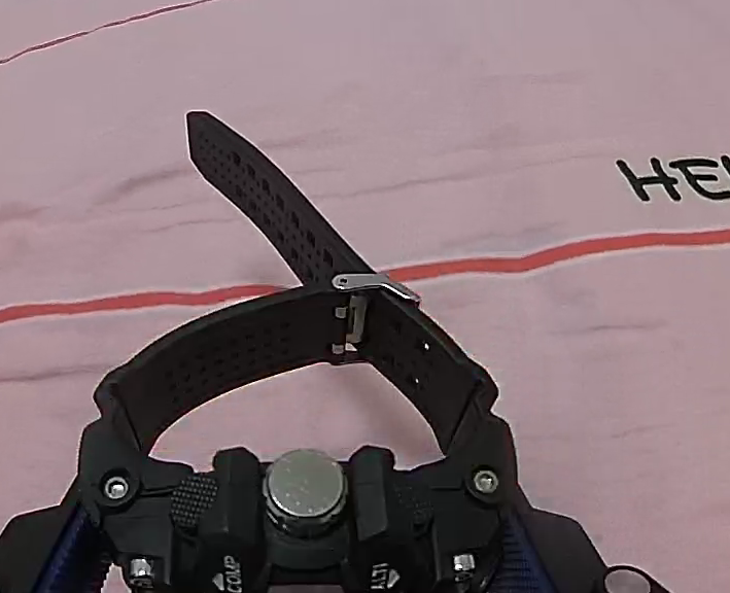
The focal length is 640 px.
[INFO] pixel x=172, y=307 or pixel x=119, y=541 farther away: Pixel x=172, y=307
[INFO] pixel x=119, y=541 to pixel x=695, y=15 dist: 346 millimetres
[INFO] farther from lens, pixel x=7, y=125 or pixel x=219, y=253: Pixel x=7, y=125
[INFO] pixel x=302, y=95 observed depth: 268 millimetres
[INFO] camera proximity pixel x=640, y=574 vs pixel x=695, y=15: Pixel x=640, y=574
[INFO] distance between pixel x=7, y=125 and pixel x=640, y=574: 350 millimetres
